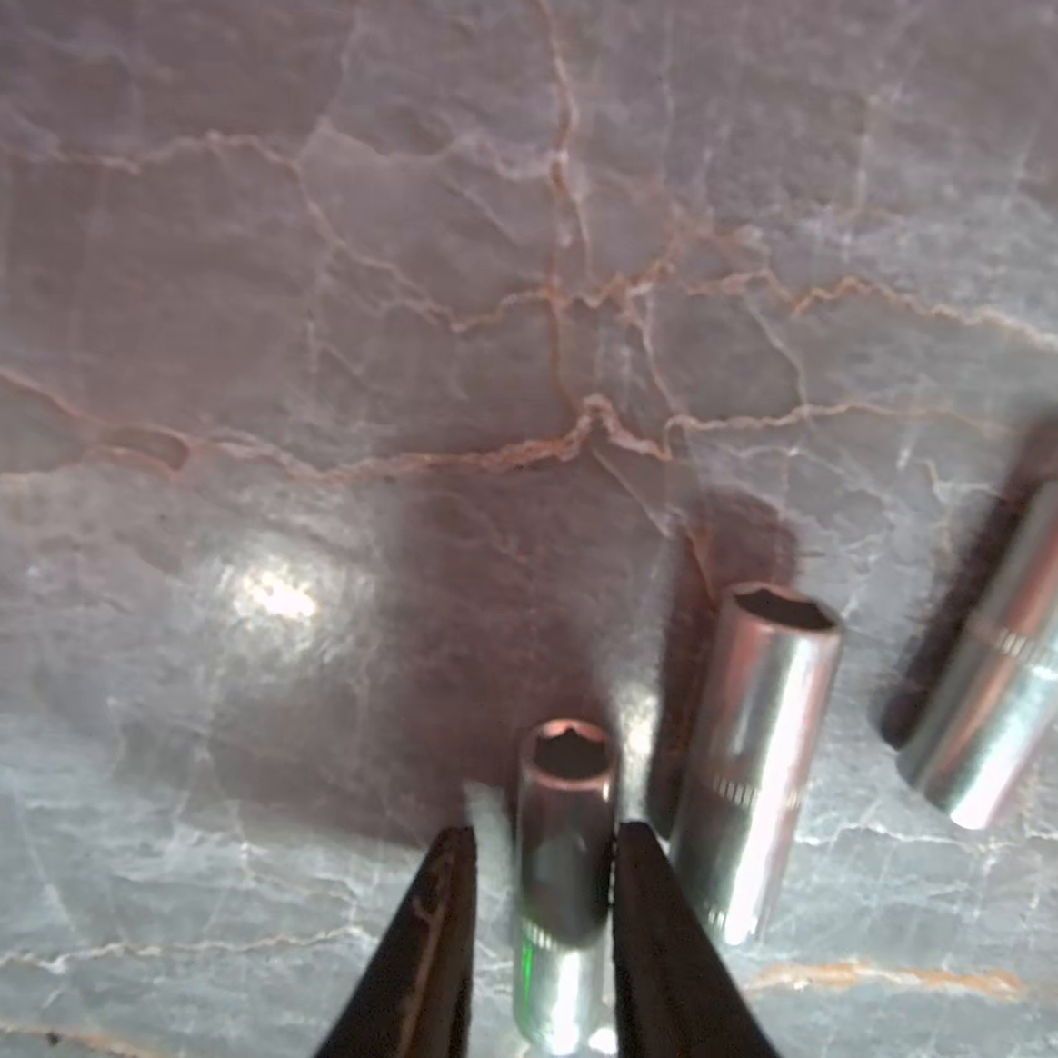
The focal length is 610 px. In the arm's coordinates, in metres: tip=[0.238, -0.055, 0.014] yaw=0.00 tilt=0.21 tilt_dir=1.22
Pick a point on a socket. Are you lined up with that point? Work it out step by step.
Socket: at (566, 797)
Going straight down, the gripper lands at: (544, 854)
Offset right in the image ≈ 0.003 m
Offset up in the image ≈ 0.016 m
Image right, in the arm's axes = (cos(yaw), sin(yaw)) = (cos(0.00), sin(0.00)) = (1.000, 0.000)
Image up, in the arm's axes = (-sin(yaw), cos(yaw)) = (0.000, 1.000)
Move = offset right · image right + offset up · image up = 0.003 · (1.000, 0.000) + 0.016 · (0.000, 1.000) = (0.003, 0.016) m
New position = tip + move = (0.238, -0.055) + (0.003, 0.016) = (0.241, -0.039) m
Distance to move = √(0.003² + 0.016²) = 0.016 m
Lined up (within 0.02 m)? 0.016 < 0.02, so yes
